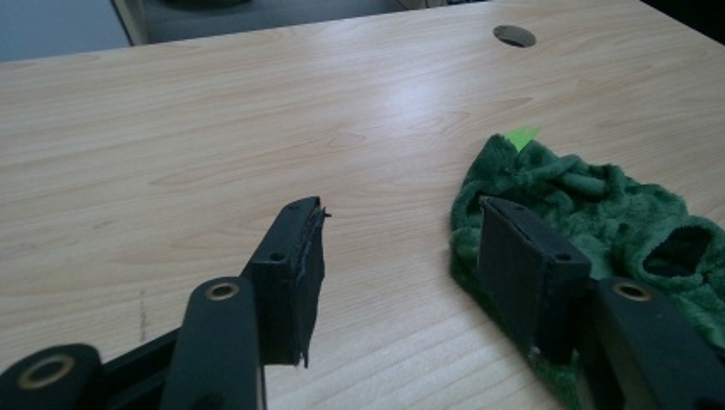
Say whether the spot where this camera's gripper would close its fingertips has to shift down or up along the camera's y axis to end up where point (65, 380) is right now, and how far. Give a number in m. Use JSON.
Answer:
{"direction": "down", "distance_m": 0.016}

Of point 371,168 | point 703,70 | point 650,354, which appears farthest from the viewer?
point 703,70

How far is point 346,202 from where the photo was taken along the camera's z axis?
0.835 ft

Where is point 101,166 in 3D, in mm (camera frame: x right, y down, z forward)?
(-183, -27, 257)

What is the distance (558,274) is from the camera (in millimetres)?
68

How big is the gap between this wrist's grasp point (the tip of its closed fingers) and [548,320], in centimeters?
5.2

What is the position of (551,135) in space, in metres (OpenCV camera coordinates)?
(0.161, -0.059, 0.315)

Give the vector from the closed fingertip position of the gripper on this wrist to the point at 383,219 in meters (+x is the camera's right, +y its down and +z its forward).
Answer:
(0.004, 0.002, 0.135)

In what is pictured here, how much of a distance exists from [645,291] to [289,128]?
0.871ft

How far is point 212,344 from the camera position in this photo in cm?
5.5

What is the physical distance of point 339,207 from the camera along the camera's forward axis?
0.25 metres

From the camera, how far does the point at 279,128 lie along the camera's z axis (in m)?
0.29

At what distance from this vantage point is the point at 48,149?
263mm

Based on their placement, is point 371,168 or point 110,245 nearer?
point 110,245

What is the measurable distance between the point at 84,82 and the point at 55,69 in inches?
1.38

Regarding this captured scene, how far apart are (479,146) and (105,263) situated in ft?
0.89

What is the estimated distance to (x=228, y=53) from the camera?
1.164 ft

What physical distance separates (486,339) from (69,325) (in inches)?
8.68

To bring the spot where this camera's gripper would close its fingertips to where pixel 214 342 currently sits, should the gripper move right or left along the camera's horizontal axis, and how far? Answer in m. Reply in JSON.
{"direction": "left", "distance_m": 0.032}

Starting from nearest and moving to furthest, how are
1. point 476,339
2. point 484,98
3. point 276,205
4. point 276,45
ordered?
1. point 476,339
2. point 276,205
3. point 484,98
4. point 276,45

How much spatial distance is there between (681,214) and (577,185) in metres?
0.06

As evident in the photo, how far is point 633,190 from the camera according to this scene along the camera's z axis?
247mm

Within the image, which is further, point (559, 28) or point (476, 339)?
point (559, 28)

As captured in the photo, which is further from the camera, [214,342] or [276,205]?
[276,205]

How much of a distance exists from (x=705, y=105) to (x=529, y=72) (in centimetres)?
17.2

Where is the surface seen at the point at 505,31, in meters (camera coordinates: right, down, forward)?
(0.164, -0.200, 0.425)

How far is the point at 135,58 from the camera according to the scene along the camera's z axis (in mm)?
338
